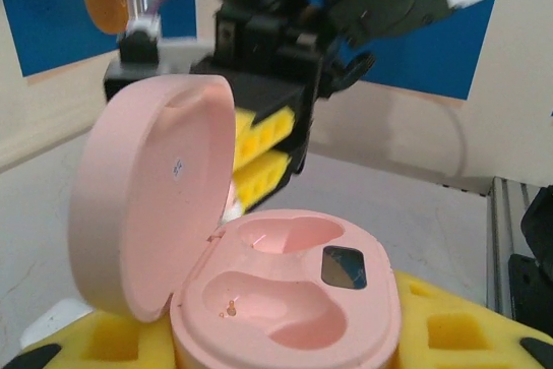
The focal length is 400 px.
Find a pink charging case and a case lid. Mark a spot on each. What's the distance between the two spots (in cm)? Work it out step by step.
Pink charging case: pixel (279, 298), depth ≈ 7.0 cm
Case lid: pixel (152, 181), depth ≈ 6.9 cm
Difference across the image ≈ 3.0 cm
Depth difference = 7.0 - 6.9 = 0.1 cm
Straight-line distance = √(difference across the image² + depth difference²) = √(3.0² + 0.1²) = 3.0 cm
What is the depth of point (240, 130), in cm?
17.0
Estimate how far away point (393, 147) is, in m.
0.75
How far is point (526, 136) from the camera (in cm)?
64.5
